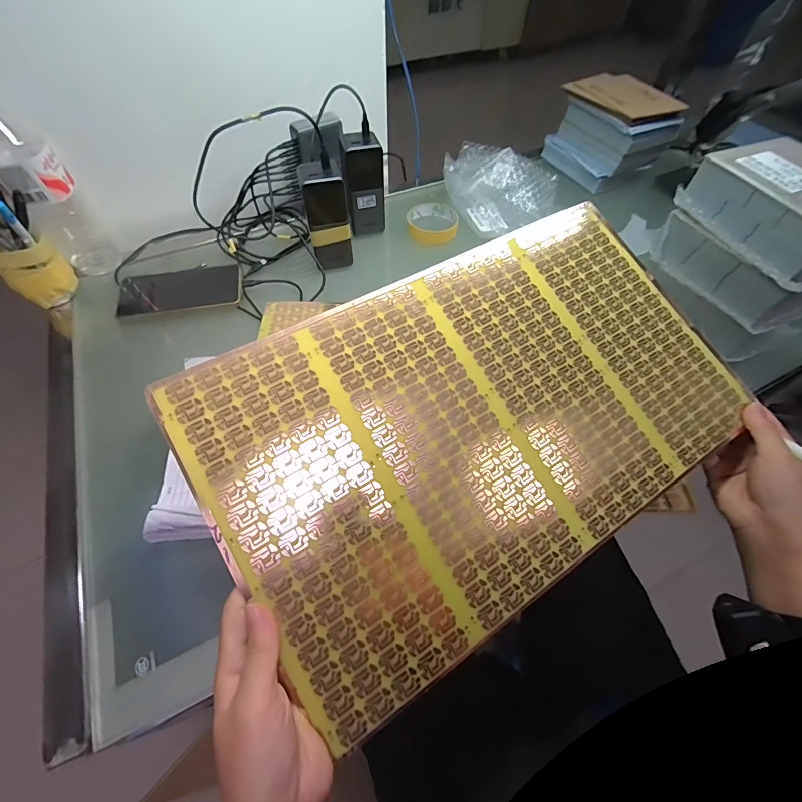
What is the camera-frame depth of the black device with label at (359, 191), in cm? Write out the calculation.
Edges: (359, 132), (369, 235)
Physical span across the view ≈ 15.2 cm
Span in the image = √((369 − 359)² + (235 − 132)²) = 103 px
Focal length ≈ 380 px
Distance from the camera = focal length × physical span ÷ span in the image = 380 × 15.2 ÷ 103 = 56.1 cm
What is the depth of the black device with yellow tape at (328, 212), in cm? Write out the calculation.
Edges: (315, 161), (338, 269)
Physical span across the view ≈ 15.1 cm
Span in the image = √((338 − 315)² + (269 − 161)²) = 110 px
Distance from the camera = focal length × physical span ÷ span in the image = 380 × 15.1 ÷ 110 = 52.2 cm
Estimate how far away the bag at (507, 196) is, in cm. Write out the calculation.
Edges: (445, 186), (557, 186)
Physical span across the view ≈ 19.1 cm
Span in the image = 557 − 445 = 112 px
Distance from the camera = focal length × physical span ÷ span in the image = 380 × 19.1 ÷ 112 = 64.8 cm
